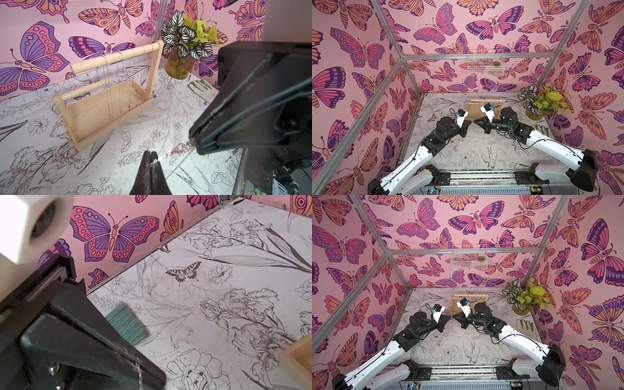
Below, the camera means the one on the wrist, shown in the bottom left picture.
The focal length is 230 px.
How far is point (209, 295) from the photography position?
0.517 m

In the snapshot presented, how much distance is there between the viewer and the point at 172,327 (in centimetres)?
48.9

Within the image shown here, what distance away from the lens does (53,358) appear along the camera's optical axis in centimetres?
11.2

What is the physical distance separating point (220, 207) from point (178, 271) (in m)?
0.280

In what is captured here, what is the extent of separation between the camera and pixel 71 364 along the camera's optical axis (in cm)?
11.5

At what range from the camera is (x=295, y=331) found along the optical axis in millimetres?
420

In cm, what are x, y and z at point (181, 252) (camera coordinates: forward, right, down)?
(64.1, 6.6, -10.4)

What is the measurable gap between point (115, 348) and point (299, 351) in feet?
1.115

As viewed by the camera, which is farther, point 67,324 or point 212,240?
point 212,240

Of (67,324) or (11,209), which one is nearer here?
(11,209)

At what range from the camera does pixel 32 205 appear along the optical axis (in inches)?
2.73

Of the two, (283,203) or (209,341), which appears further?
(283,203)

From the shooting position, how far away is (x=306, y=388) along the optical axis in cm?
35.5

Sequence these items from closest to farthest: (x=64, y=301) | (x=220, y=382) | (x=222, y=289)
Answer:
(x=64, y=301)
(x=220, y=382)
(x=222, y=289)

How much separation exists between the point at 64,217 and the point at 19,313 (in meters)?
0.057

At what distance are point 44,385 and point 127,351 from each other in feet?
0.187

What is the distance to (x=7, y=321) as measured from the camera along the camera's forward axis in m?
0.111

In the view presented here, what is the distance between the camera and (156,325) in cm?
50.3

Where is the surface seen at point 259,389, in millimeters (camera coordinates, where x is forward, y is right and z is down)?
(375, 155, 137)

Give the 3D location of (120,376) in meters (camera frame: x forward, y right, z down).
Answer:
(0.121, -0.020, 0.042)

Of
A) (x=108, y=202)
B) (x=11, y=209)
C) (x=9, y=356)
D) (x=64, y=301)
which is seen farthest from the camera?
(x=108, y=202)

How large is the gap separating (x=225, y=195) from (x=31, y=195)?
0.815 metres

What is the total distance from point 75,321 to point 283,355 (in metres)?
0.339
